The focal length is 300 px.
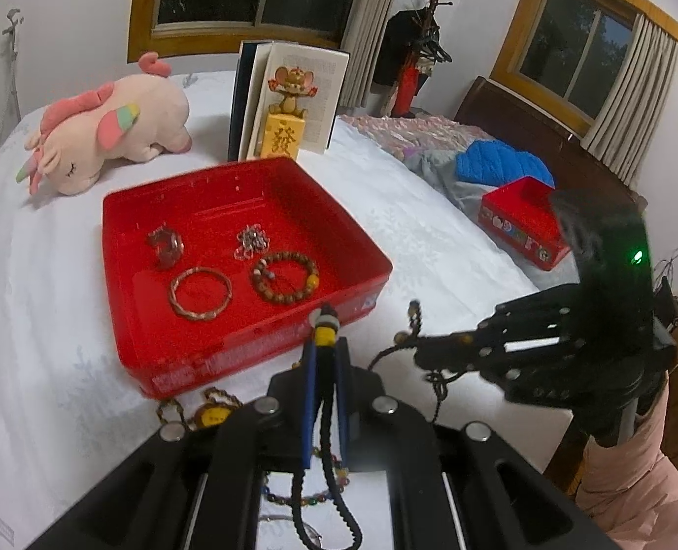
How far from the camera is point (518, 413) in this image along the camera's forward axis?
0.278 metres

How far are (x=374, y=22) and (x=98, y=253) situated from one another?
2277 millimetres

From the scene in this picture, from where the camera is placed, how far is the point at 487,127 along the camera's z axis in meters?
2.195

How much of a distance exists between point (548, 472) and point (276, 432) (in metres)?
0.357

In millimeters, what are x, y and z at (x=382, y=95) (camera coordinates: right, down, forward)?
(394, -1558, 2277)

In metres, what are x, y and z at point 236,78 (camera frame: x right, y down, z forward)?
(-0.141, -0.279, 0.345)

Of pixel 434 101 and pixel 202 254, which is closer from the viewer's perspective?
pixel 202 254

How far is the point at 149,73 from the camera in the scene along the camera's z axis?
347mm

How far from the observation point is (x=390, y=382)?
276mm

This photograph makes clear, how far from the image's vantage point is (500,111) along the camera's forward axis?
2046 millimetres

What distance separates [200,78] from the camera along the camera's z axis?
2.759 feet

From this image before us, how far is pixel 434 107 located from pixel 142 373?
3086 mm

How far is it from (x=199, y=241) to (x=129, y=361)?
0.186m

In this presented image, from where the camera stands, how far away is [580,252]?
14.0 centimetres

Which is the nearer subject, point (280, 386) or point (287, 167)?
point (280, 386)

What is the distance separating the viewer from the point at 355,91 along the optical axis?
2.032 meters

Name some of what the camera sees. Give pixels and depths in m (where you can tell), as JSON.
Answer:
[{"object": "wooden bead bracelet", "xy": [285, 277]}, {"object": "bangle", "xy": [200, 293]}, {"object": "red tray", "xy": [244, 183], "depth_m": 0.380}, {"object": "black cord necklace", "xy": [328, 507]}]
